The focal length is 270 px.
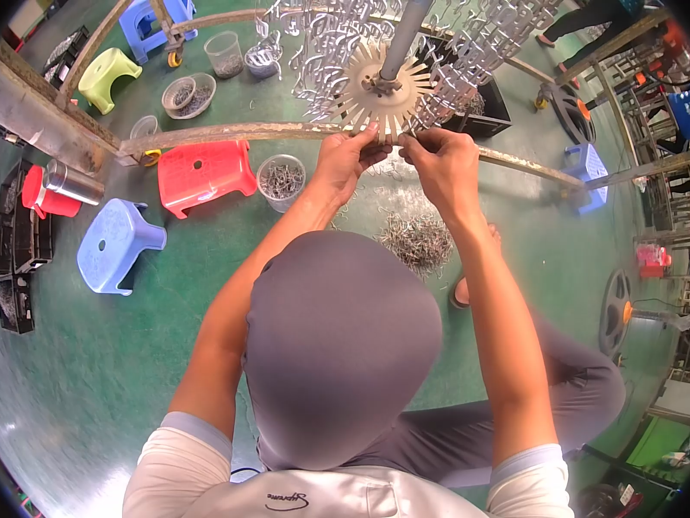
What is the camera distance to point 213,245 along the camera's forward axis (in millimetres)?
623

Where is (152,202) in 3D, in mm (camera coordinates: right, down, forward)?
(-552, -161, 604)

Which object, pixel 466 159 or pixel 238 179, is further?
pixel 238 179

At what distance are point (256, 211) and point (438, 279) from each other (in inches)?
20.25

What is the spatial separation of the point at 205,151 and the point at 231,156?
0.239 ft

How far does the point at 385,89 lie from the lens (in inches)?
13.56

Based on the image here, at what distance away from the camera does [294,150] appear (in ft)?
2.200

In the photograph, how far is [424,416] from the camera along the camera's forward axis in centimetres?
39.9

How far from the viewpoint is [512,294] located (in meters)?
0.254

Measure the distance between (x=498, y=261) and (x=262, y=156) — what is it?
2.015ft

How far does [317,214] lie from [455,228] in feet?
0.569

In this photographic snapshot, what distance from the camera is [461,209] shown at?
273 millimetres

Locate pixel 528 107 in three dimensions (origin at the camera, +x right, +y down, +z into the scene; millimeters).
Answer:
(820, -673, 826)

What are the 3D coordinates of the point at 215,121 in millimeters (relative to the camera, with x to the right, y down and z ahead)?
(-375, -397, 629)

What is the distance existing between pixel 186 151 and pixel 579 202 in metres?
1.455

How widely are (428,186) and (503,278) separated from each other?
13.7 cm

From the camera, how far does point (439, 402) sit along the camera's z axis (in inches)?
27.37

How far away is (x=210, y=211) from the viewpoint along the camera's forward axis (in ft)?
2.075

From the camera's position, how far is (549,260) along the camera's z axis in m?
0.791
